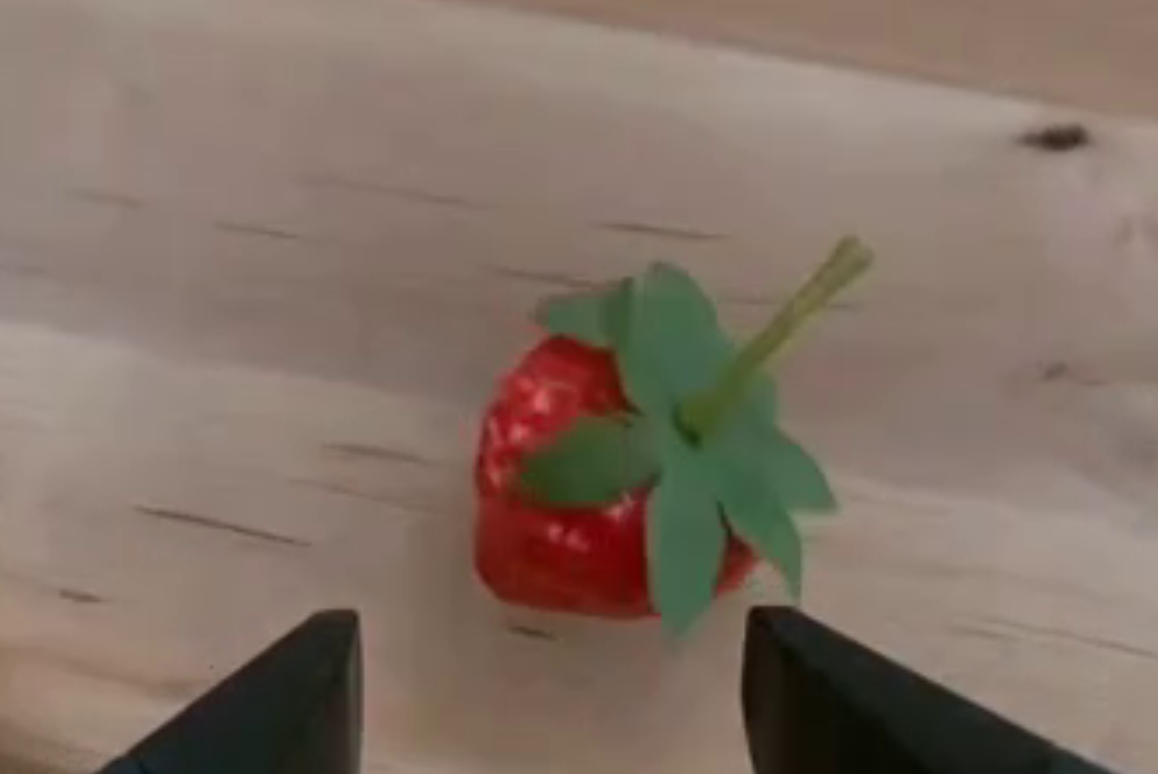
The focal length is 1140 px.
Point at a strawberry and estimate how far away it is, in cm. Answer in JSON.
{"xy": [652, 481], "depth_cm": 11.3}
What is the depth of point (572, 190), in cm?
13.0
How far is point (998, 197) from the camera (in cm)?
12.7
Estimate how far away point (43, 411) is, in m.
0.140
